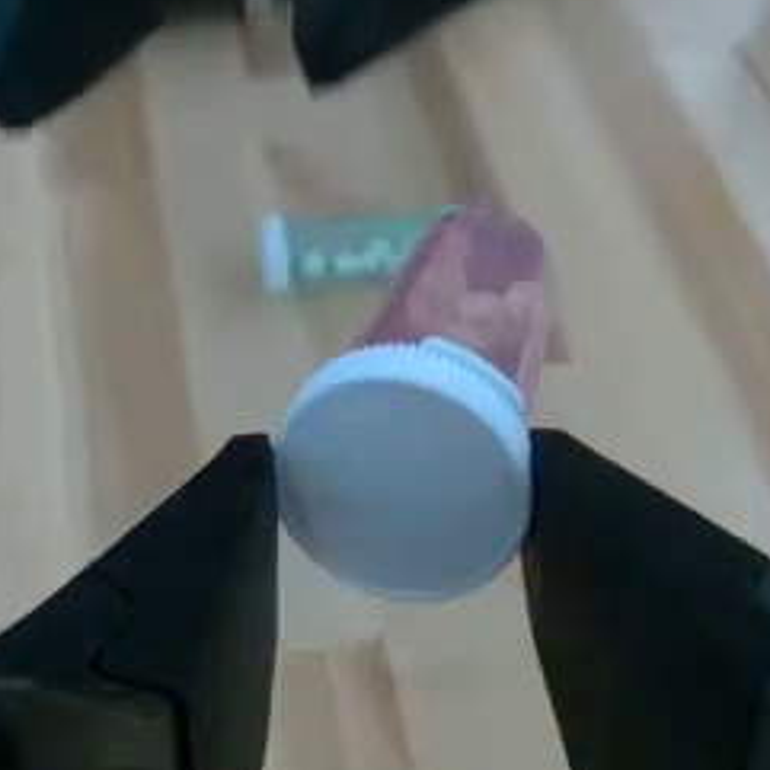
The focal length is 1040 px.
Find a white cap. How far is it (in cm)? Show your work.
Pixel: (404, 432)
Endpoints: (402, 343), (402, 599)
Size in the image = 599 - 343 = 256 px
Physical size ≈ 2.4 cm
Depth = focal length × physical size / size in the image = 1040 × 2.4 / 256 = 9.8 cm
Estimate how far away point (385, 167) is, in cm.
40.9
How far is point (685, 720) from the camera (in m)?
0.068
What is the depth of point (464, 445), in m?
0.096
